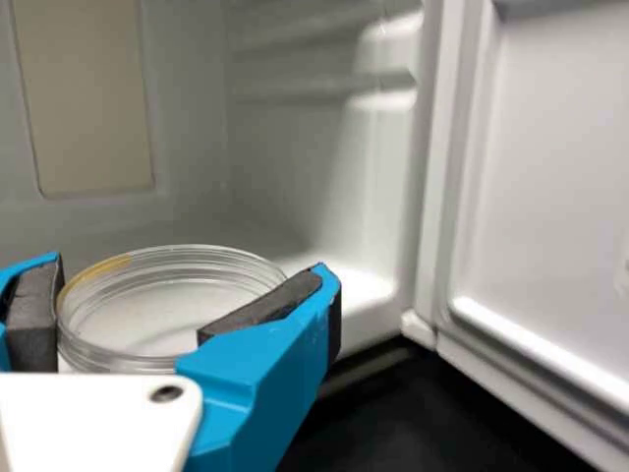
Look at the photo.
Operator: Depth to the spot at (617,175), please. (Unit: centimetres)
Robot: 18.2 cm.
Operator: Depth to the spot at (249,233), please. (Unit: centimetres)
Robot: 44.4 cm.
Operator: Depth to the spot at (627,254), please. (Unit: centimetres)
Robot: 18.3 cm.
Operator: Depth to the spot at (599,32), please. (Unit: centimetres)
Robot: 18.0 cm.
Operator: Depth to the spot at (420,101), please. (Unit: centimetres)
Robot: 26.8 cm.
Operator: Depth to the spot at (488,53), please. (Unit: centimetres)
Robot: 22.7 cm.
